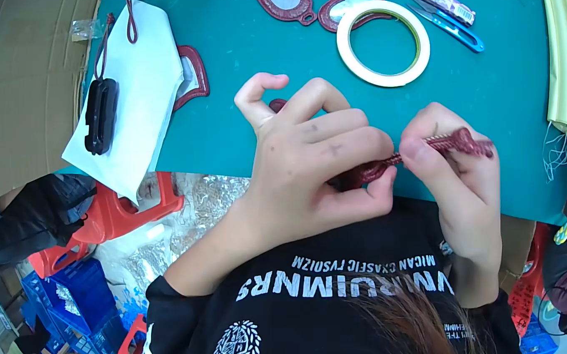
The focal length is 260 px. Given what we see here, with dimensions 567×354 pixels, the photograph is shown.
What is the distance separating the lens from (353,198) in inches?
5.86

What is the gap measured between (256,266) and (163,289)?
0.134m

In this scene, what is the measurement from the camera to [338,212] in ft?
0.492

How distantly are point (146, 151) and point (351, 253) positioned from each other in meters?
0.293

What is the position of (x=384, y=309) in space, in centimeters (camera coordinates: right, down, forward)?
(6.9, 9.0, 15.0)

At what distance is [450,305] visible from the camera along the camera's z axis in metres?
0.155

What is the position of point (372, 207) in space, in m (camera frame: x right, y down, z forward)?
(0.052, 0.017, 0.144)

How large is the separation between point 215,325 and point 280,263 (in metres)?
0.087

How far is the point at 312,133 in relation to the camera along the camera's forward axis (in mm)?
134

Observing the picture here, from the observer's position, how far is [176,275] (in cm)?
25.1

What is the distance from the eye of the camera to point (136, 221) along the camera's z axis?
0.878 m

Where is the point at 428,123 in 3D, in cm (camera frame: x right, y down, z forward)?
(8.0, -3.3, 12.6)

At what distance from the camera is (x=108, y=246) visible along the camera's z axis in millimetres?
1307

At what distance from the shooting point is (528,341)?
0.723 m

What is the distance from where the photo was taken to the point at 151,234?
1.221 meters
